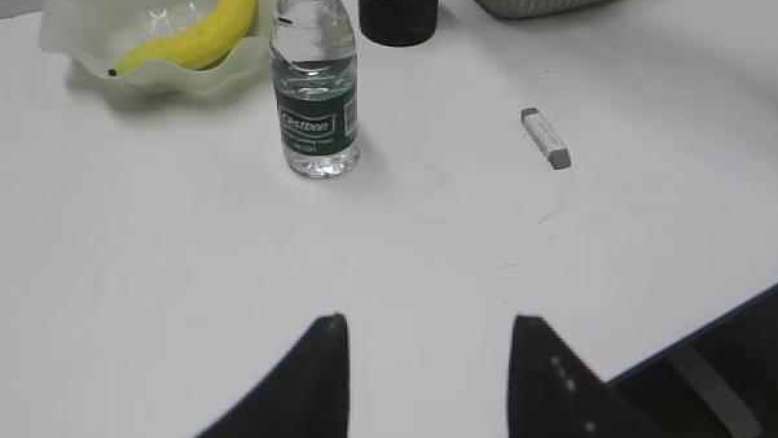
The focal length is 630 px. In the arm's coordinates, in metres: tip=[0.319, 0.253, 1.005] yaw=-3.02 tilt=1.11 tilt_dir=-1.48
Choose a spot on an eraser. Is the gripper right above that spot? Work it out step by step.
Eraser: pixel (544, 136)
Where the gripper would land: below the picture
Offset right in the picture ≈ 0.117 m
Offset up in the picture ≈ 0.325 m
Picture right, in the arm's axes = (cos(yaw), sin(yaw)) = (cos(-3.02), sin(-3.02)) = (-0.993, -0.121)
Picture up, in the arm's axes = (-sin(yaw), cos(yaw)) = (0.121, -0.993)
Move = offset right × picture right + offset up × picture up = 0.117 × (-0.993, -0.121) + 0.325 × (0.121, -0.993) = (-0.077, -0.337) m
Goal = tip + move = (0.319, 0.253) + (-0.077, -0.337) = (0.242, -0.084) m
Length of the move = √((-0.077)² + (-0.337)²) = 0.346 m
Lined up (within 0.02 m)? 0.346 ≥ 0.02, so no
